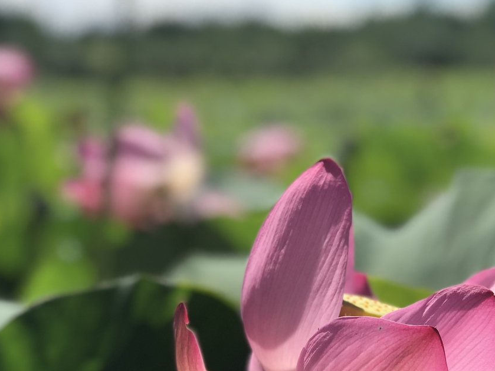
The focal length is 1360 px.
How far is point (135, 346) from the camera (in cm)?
76.8
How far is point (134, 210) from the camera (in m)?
1.622
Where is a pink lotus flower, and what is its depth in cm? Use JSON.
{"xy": [389, 355], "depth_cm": 55.0}
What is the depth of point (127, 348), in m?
0.767
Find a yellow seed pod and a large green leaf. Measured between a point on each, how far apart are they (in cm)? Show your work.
Yellow seed pod: pixel (364, 307), depth: about 63.0 cm
Large green leaf: pixel (488, 229), depth: about 104.6 cm
Gap across the image: about 11.5 cm
Depth gap = 104.6 - 63.0 = 41.6 cm
Total distance = sqrt(gap across the image^2 + depth gap^2) = sqrt(11.5^2 + 41.6^2) = 43.2 cm
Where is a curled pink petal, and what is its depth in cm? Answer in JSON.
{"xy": [297, 270], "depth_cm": 58.2}
